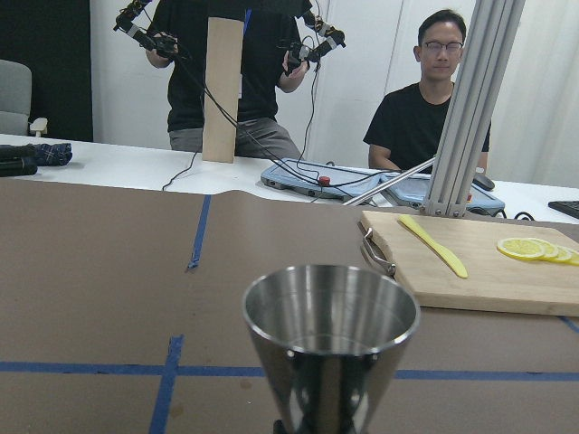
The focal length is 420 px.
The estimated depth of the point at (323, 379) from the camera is 13.5 cm.
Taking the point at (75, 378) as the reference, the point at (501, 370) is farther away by 6.5 cm.
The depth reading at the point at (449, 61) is 160.1 cm.
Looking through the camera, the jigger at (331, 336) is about 17.8 cm away.
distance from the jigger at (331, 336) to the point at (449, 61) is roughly 167.3 cm
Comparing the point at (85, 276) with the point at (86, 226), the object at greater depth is the point at (86, 226).
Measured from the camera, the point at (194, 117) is 153.6 cm away.
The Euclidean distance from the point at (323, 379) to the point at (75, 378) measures 23.8 cm.
